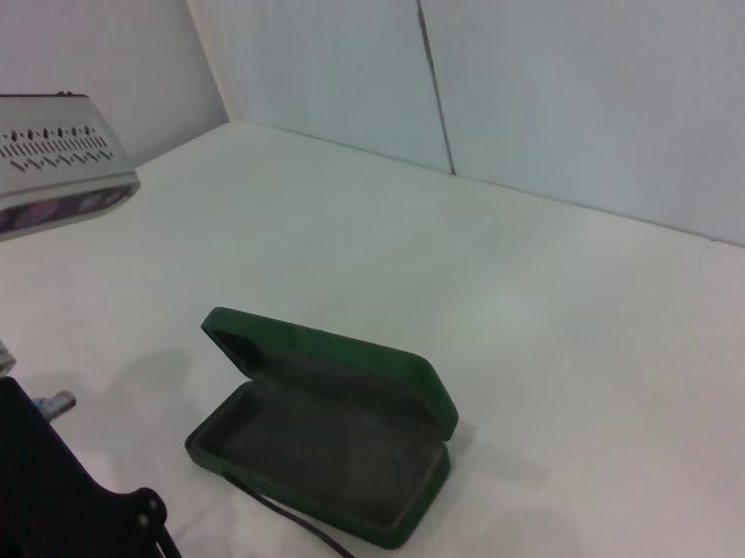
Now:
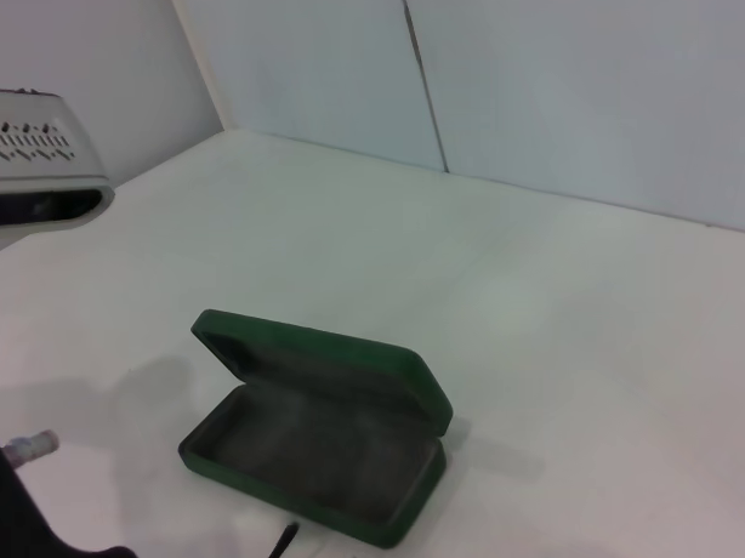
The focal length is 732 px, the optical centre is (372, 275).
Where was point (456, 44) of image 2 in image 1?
[469, 49]
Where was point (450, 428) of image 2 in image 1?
[455, 433]
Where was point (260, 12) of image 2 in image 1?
[272, 7]
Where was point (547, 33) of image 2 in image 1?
[561, 43]
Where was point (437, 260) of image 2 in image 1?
[442, 263]
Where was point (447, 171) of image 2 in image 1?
[453, 173]
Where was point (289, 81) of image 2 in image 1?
[298, 77]
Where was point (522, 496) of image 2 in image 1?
[524, 503]
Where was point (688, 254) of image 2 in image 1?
[691, 267]
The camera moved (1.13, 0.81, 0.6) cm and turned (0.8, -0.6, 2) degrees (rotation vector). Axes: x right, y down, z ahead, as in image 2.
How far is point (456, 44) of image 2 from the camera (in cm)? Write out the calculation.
Same point in image 1: (469, 49)
Lens distortion: small
Corrected for the turn = (469, 49) rotated by (-0.8, 0.6, -2) degrees = (469, 56)
Shift in x = 469 - 456 = 13 px
Pixels from centre = 469 - 372 = 97 px
Depth = (focal length × move right - pixels from centre × move ahead) / shift = (732 × 1.13 - 97 × 0.6) / 13 = (827.16 - 58.2) / 13 = 768.96 / 13 = 59.2 cm
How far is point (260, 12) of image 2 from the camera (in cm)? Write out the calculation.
Same point in image 1: (272, 7)
Lens distortion: small
Corrected for the turn = (272, 7) rotated by (-0.8, 0.6, -2) degrees = (271, 22)
Shift in x = 271 - 260 = 11 px
Pixels from centre = 271 - 372 = -101 px
Depth = (focal length × move right - pixels from centre × move ahead) / shift = (732 × 1.13 - (-101) × 0.6) / 11 = (827.16 - (-60.6)) / 11 = 887.76 / 11 = 80.7 cm
